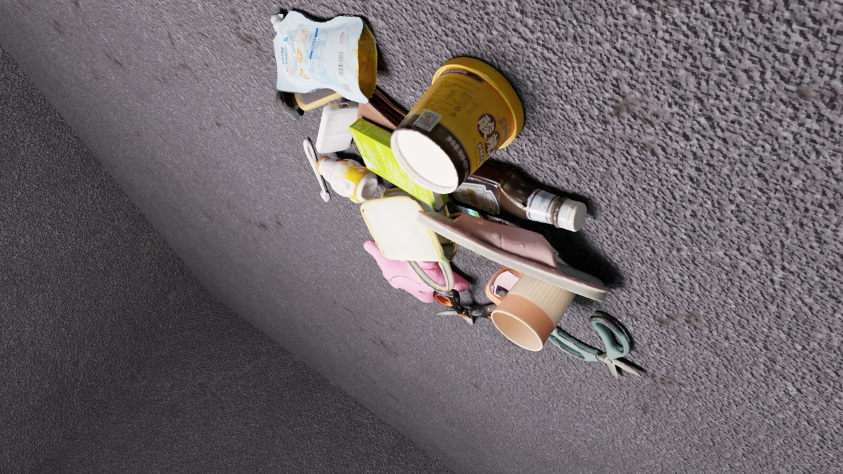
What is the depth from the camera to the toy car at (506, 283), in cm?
97.7
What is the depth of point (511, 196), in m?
0.748
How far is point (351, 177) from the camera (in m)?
0.985
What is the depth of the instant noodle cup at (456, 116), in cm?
67.9
